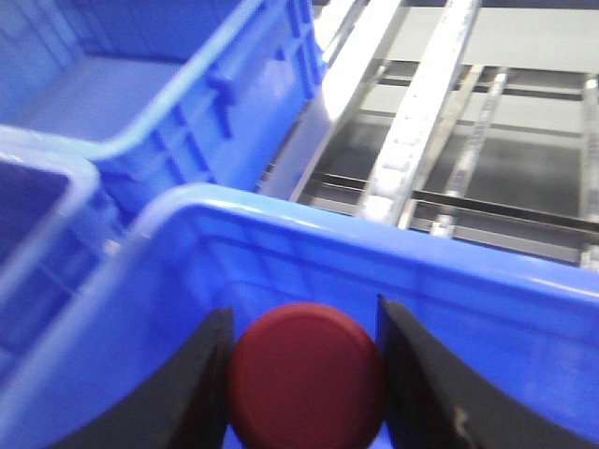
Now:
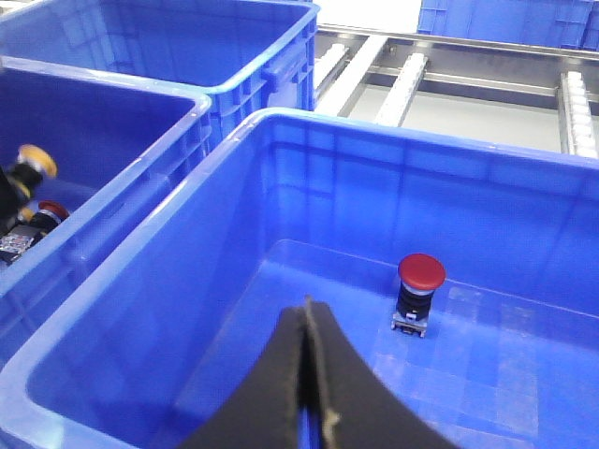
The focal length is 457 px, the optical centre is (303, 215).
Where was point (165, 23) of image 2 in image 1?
out of view
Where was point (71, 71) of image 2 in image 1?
out of view
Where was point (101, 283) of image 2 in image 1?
out of view
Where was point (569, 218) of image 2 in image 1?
out of view
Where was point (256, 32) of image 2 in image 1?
out of view
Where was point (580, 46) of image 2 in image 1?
out of view
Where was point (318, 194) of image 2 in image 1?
[293, 297]
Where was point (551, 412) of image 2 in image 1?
out of view
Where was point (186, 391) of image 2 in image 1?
out of view
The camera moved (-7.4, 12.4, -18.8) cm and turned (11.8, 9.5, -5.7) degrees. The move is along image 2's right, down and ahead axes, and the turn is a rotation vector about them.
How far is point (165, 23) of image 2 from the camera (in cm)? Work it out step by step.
In image 1: out of view, so can't triangulate
Depth ≈ 75.0 cm
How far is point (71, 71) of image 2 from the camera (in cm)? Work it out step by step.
In image 1: out of view, so can't triangulate
Depth ≈ 48.8 cm
